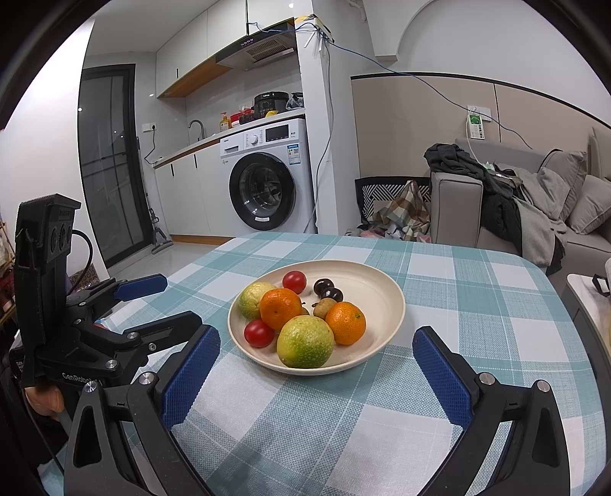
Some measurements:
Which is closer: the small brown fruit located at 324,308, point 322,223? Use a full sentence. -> In the depth comparison of the small brown fruit located at 324,308 and point 322,223, the closer one is the small brown fruit located at 324,308.
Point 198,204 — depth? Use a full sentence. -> In this image, the depth of point 198,204 is roughly 1.74 meters.
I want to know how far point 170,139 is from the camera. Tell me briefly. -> The image puts point 170,139 at a depth of 1.88 meters.
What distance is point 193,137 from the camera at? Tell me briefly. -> The image puts point 193,137 at a depth of 2.04 meters.
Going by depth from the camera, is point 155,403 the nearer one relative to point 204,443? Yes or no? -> Yes.
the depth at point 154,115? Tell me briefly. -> Along the camera's viewing axis, point 154,115 is 1.62 meters out.
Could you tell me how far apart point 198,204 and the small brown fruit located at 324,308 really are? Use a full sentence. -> Going straight from point 198,204 to the small brown fruit located at 324,308 covers 1.89 meters.
